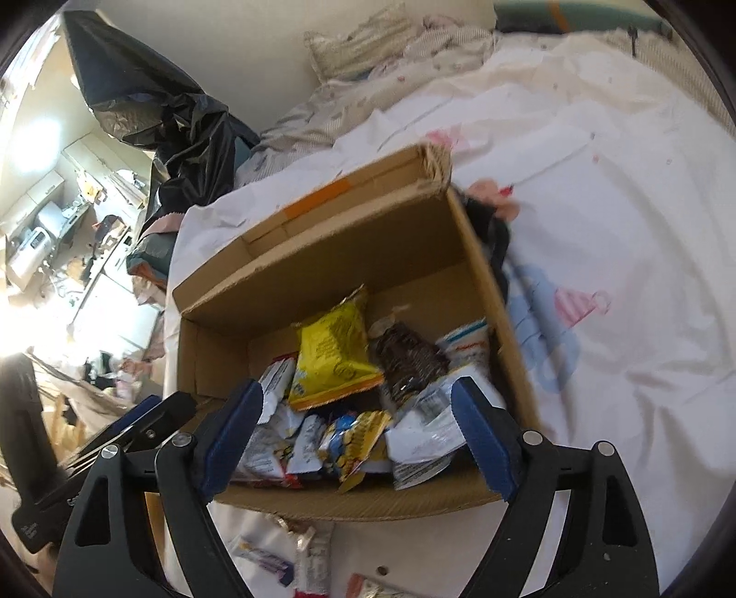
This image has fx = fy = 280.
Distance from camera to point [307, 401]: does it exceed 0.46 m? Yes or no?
no

